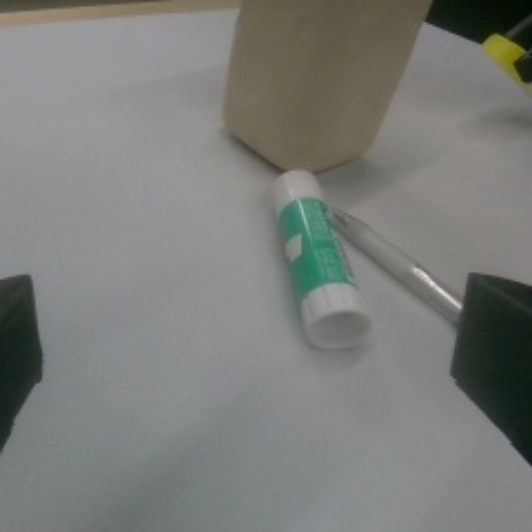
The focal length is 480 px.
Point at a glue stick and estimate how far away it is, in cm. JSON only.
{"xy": [331, 304], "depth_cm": 18.3}
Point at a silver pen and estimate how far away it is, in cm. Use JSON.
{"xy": [380, 249], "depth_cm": 23.7}
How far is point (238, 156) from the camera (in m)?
0.30
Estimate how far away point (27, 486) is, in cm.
14.5
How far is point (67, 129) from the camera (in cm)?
29.5
